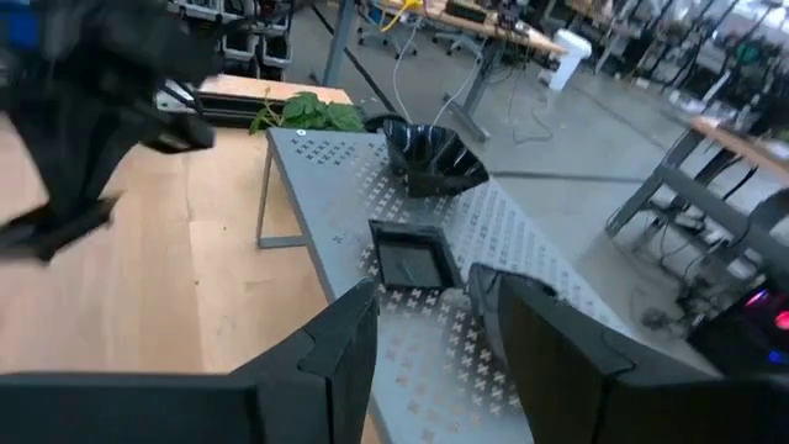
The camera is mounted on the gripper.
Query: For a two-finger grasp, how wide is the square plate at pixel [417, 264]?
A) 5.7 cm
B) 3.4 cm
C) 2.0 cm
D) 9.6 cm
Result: A
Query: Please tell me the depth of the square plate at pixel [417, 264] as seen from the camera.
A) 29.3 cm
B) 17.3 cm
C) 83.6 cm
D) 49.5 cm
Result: A
